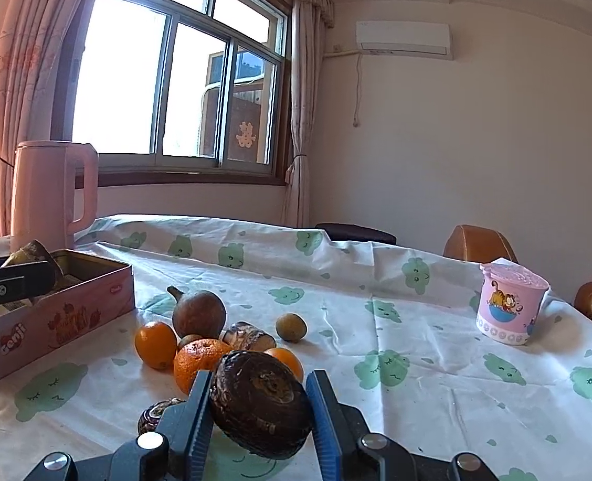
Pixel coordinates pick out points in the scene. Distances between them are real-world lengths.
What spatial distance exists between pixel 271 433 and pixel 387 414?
0.147 meters

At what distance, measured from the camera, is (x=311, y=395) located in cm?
9.9

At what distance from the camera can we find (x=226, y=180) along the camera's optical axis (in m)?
1.962

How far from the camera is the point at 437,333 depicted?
34.1cm

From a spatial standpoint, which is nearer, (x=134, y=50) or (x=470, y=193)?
(x=134, y=50)

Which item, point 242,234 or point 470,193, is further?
point 470,193

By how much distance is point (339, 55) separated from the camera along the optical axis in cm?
250.9

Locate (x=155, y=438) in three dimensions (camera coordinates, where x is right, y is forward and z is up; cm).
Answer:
(-3.4, 6.3, -4.8)

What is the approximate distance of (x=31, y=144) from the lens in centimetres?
40.4

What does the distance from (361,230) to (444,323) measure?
197.6 cm

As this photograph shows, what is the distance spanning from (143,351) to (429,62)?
110.34 inches

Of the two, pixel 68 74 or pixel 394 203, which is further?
pixel 394 203

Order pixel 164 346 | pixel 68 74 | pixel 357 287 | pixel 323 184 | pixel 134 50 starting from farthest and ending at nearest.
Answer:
1. pixel 323 184
2. pixel 134 50
3. pixel 68 74
4. pixel 357 287
5. pixel 164 346

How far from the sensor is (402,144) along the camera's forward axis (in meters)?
2.403

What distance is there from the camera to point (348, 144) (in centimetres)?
259.9

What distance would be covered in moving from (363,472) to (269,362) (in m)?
0.053

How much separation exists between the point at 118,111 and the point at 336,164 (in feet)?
5.851

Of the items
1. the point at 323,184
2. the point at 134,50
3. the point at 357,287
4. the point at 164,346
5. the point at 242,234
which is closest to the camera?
the point at 164,346

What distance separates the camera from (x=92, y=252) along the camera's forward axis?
0.488 metres

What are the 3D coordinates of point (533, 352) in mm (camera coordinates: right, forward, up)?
(307, 309, -121)

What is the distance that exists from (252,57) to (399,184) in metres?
1.471

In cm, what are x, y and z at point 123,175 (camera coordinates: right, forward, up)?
(-77.5, 131.6, 32.6)

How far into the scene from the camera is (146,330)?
21.9cm
